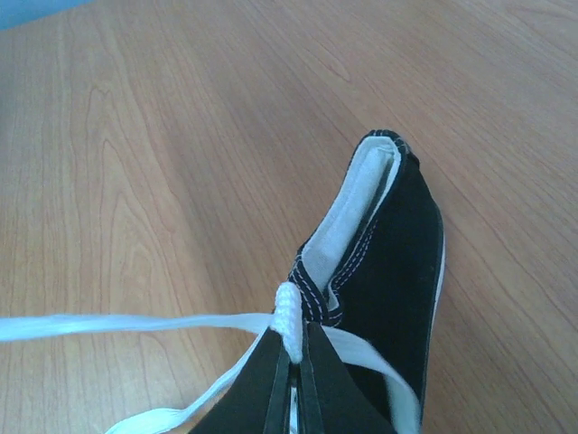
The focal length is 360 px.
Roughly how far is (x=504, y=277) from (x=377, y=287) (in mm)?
83

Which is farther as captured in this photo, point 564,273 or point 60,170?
point 60,170

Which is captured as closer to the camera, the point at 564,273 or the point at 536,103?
the point at 564,273

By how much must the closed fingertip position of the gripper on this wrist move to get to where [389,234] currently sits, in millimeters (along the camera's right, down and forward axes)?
(44, -26, 63)

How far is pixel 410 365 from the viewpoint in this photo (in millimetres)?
146

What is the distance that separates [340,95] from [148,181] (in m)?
0.163

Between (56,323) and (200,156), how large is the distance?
0.142 m

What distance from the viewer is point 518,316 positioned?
17.4 cm

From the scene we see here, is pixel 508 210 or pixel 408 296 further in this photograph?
pixel 508 210

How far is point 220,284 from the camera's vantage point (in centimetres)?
20.7

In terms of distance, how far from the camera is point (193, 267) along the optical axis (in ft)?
0.707

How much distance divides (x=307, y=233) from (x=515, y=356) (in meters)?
0.122

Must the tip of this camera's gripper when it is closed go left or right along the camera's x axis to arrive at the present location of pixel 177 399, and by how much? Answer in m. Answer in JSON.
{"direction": "left", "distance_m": 0.057}

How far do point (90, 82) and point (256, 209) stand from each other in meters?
0.243

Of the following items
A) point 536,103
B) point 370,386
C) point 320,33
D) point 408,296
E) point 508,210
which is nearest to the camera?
point 370,386

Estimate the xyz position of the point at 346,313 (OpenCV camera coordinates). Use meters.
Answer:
(0.023, 0.040, 0.145)

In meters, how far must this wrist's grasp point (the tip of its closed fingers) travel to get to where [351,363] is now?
0.041

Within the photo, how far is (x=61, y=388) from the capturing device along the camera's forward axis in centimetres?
18.6

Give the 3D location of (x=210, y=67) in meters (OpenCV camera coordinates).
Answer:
(-0.074, -0.139, 0.330)

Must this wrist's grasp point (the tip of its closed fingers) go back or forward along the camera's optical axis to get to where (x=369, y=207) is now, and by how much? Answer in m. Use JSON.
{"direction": "forward", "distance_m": 0.062}

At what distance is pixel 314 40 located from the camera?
12.96 inches

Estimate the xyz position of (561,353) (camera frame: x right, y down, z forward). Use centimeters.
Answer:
(12.6, 6.3, 16.2)

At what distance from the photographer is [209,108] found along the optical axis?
29.7 centimetres

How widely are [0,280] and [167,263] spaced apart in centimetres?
11.5

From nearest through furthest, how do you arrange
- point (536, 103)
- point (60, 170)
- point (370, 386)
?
point (370, 386)
point (536, 103)
point (60, 170)

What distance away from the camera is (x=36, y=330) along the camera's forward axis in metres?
0.207

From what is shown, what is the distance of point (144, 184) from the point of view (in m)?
0.259
